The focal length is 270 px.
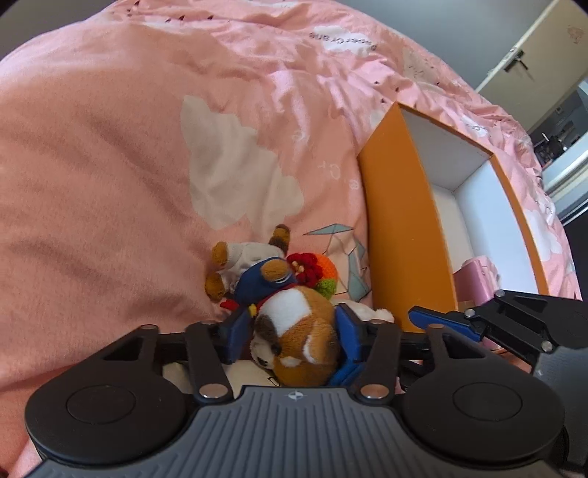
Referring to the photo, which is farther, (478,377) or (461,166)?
(461,166)

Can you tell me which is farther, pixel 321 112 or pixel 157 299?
pixel 321 112

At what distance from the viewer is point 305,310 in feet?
0.45

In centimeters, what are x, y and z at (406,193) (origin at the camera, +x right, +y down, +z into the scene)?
(11.2, -5.3, 25.9)

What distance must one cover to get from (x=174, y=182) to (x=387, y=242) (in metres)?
0.22

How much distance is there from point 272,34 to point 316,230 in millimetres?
437

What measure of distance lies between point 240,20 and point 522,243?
26.00 inches

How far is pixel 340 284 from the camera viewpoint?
0.28 metres

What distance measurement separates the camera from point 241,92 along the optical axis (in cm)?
24.1

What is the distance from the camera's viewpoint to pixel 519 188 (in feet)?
1.26

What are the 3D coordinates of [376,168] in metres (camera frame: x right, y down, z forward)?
(0.101, -0.096, 0.325)

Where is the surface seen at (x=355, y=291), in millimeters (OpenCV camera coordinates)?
(64, 48, 284)

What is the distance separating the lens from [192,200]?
0.575 ft

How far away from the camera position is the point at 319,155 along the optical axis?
0.31m

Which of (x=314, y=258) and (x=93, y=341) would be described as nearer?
(x=93, y=341)

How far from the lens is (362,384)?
6.2cm

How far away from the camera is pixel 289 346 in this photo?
0.13m

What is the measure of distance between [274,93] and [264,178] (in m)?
0.12

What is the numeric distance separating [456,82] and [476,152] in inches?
32.72

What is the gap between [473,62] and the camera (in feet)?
4.35

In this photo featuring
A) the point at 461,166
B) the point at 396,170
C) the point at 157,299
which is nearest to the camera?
the point at 157,299

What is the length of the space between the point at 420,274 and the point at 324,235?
10.5cm

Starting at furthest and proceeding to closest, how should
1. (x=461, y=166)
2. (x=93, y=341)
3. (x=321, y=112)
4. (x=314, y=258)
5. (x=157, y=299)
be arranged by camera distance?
1. (x=461, y=166)
2. (x=321, y=112)
3. (x=314, y=258)
4. (x=157, y=299)
5. (x=93, y=341)
